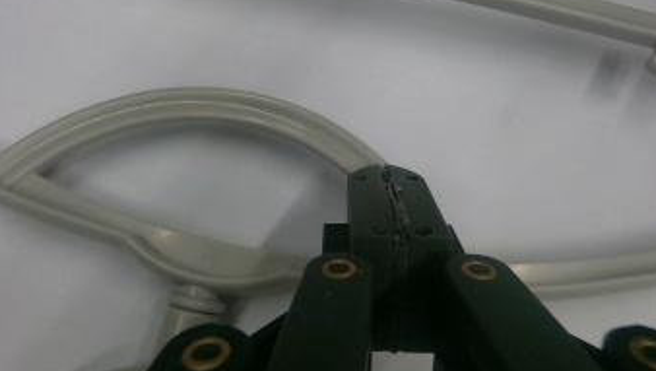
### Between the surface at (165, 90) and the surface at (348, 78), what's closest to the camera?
The surface at (165, 90).

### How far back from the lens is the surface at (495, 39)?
14.4 cm.

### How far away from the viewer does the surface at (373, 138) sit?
13.1 cm.

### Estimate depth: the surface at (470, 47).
14.3 cm.

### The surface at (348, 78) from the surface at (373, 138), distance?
2.3 cm.

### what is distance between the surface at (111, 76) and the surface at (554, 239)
14.6 cm.

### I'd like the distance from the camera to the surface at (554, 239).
12.2 cm.

